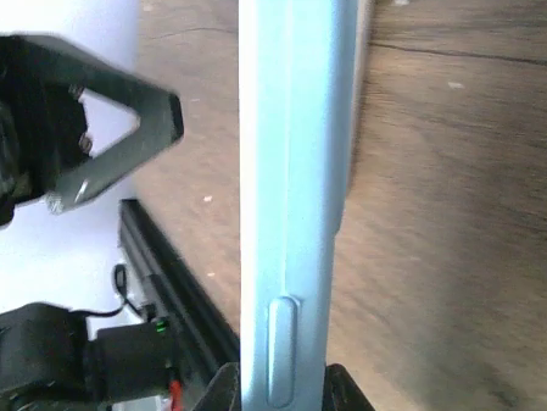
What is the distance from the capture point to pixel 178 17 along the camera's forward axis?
0.399m

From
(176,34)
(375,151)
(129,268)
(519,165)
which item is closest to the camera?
(519,165)

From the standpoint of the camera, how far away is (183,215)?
40.0 cm

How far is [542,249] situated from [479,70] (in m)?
0.055

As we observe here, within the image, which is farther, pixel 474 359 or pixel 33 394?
pixel 33 394

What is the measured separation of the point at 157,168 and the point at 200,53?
15.5cm

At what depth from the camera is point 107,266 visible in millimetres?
698

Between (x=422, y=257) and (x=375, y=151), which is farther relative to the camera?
(x=375, y=151)

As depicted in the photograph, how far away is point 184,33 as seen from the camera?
387 mm

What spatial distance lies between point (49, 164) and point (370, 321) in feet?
0.452

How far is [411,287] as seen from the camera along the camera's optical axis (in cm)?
16.6

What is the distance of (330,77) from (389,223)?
12.8 centimetres

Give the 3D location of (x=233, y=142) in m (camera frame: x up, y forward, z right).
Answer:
(0.040, 0.303, -0.025)

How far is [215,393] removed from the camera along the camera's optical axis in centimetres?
7.7

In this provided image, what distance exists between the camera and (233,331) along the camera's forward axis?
1.019 feet

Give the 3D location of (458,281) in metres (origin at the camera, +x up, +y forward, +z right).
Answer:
(-0.024, 0.148, 0.058)

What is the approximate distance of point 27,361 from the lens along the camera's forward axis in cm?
32.9

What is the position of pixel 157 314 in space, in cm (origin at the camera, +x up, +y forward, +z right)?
(-10.4, 45.1, -11.0)

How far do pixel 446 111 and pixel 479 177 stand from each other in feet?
0.081

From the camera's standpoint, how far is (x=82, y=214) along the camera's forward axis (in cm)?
65.8

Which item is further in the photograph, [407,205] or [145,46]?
[145,46]

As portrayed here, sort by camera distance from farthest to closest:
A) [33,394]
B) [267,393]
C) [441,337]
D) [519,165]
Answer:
1. [33,394]
2. [441,337]
3. [519,165]
4. [267,393]

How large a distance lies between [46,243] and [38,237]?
0.047ft
